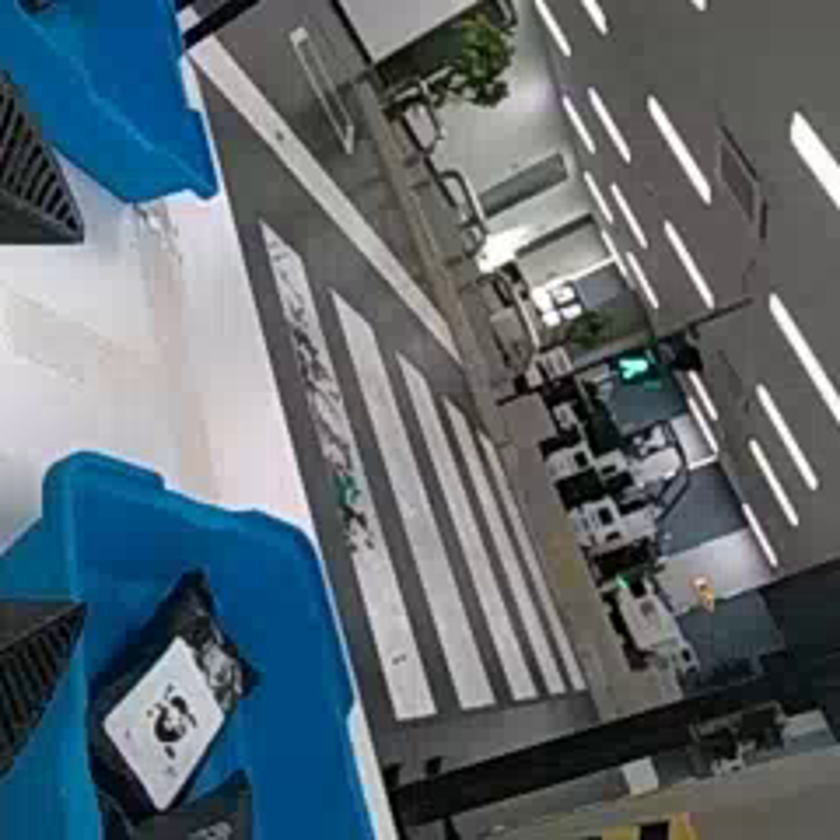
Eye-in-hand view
- the white label at (162, 726) z distance from camera: 37.7 cm.
- the white label at (162, 726) real width: 5.8 cm.
